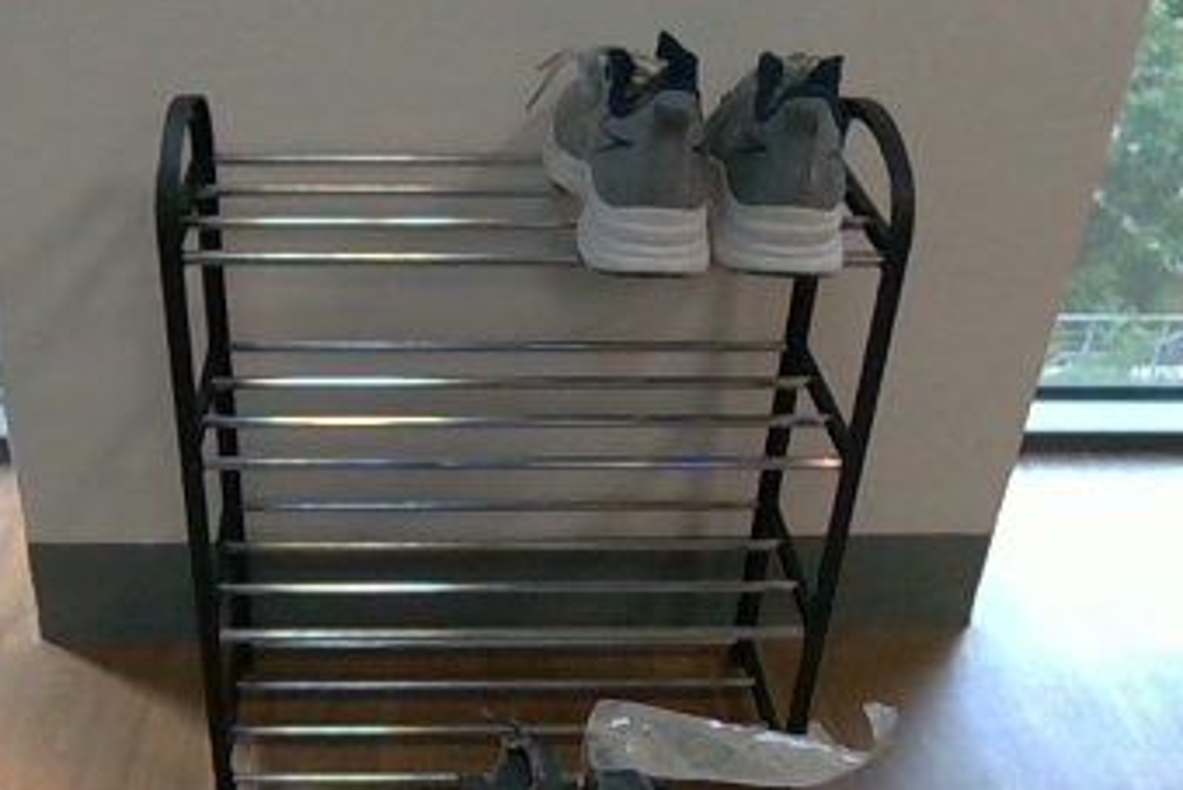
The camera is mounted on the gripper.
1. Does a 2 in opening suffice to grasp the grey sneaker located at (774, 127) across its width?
no
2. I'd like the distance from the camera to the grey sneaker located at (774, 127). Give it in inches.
31.8 in
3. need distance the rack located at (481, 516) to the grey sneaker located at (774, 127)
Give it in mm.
515 mm
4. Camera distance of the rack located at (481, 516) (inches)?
48.8 in
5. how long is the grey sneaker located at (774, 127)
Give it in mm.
125 mm
